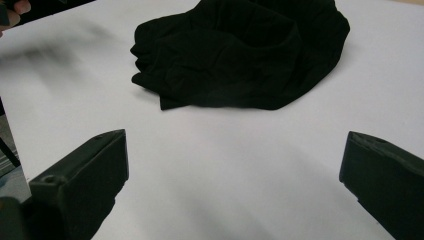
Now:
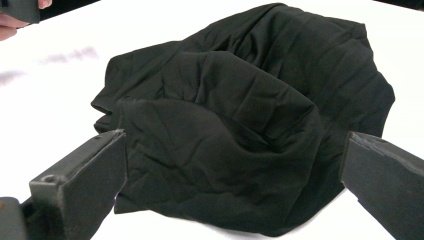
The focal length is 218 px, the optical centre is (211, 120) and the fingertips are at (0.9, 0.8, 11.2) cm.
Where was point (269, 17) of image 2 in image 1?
out of view
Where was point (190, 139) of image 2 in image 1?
[214, 50]
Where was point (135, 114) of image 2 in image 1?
[172, 42]
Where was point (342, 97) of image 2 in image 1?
[315, 28]
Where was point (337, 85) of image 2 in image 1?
[311, 19]
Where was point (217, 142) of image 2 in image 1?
[233, 47]
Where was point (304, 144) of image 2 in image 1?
[290, 41]
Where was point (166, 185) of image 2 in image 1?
[198, 83]
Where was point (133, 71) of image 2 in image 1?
[159, 29]
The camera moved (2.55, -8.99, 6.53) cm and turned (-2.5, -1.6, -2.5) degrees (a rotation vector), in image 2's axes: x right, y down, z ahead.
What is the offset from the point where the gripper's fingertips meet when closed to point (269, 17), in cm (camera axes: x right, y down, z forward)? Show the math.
Match in image 1: out of view, so can't triangulate
Estimated depth ≈ 18.8 cm
Right of the camera ≈ 5.1 cm
Down from the camera ≈ -9.0 cm
From the fingertips = (right, down, depth) − fingertips = (5.1, -9.0, 18.8) − (0.9, 0.8, 11.2) = (4.2, -9.8, 7.6) cm
If I closed now, would that point be between the fingertips? no
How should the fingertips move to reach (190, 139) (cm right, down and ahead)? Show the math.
Match in image 1: (214, 50)
Lens distortion: small
With the camera's turn undone = (214, 50) rotated by (2.5, 1.6, 2.5) degrees = (223, 40)
Disparity in y = 40 − 139 = -99 px
Pixels from centre = 40 − 120 = -80 px
Depth = (focal length × move down − pixels from centre × move ahead) ÷ disparity = (218 × (-8.99) − (-80) × 6.53) ÷ (-99) = (-1959.82 − (-522.4)) ÷ (-99) = -1437.42 ÷ (-99) = 14.5 cm
Right of the camera = (x − centre x) × depth ÷ focal length = (190 − 211) × 14.5 ÷ 218 = -1.4 cm
Down from the camera = (y − centre y) × depth ÷ focal length = (139 − 120) × 14.5 ÷ 218 = 1.3 cm
From the fingertips = (right, down, depth) − fingertips = (-1.4, 1.3, 14.5) − (0.9, 0.8, 11.2) = (-2.3, 0.5, 3.3) cm
If I closed now, would that point be between the fingertips? no
